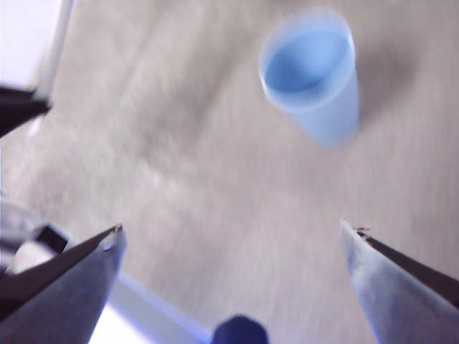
The displacement from the fingertips to the cup in the end-effector frame is 7.8 centimeters right, 4.3 centimeters up and 24.0 centimeters forward.
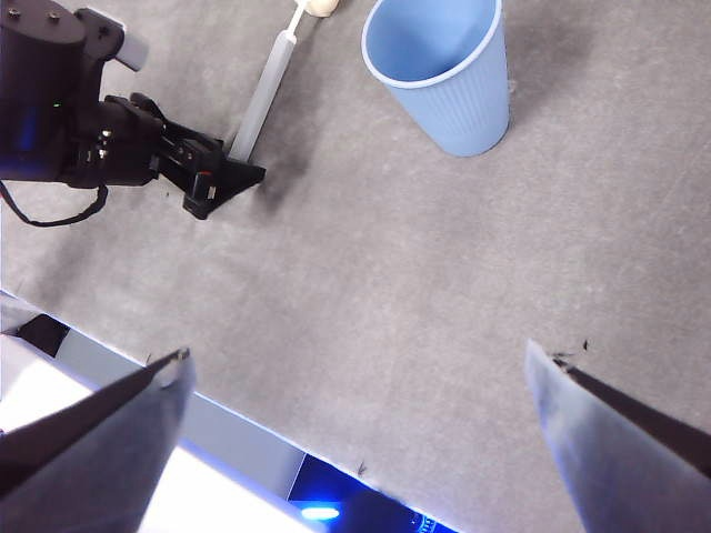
The displacement from the fingertips to the brush handle seen at (284, 43) in the end-effector frame is 7.1 centimeters left, 9.5 centimeters up and 38.6 centimeters forward.
